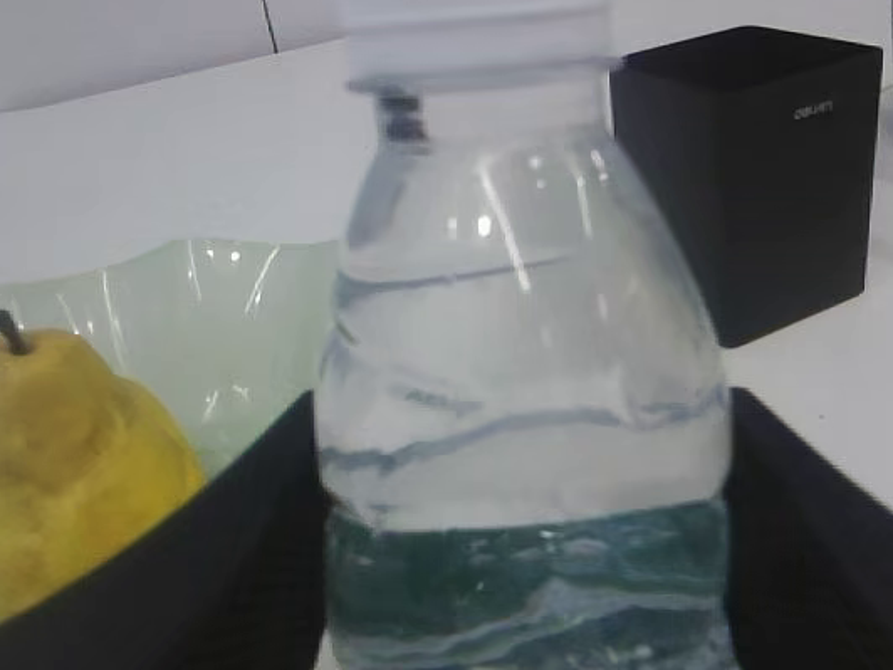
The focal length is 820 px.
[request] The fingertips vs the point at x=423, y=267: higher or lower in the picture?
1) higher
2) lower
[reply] 2)
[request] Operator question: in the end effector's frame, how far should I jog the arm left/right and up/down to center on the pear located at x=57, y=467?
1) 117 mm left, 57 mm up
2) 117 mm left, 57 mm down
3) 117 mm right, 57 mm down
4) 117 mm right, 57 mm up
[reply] 2)
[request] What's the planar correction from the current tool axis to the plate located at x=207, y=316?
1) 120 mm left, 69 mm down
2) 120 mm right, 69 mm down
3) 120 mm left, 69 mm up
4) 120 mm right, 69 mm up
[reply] 1)
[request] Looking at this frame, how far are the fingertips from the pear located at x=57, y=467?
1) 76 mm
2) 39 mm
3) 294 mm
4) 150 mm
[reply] 4)
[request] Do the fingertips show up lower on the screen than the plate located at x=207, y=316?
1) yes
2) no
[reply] 1)
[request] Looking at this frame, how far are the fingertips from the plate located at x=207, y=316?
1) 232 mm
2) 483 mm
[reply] 1)
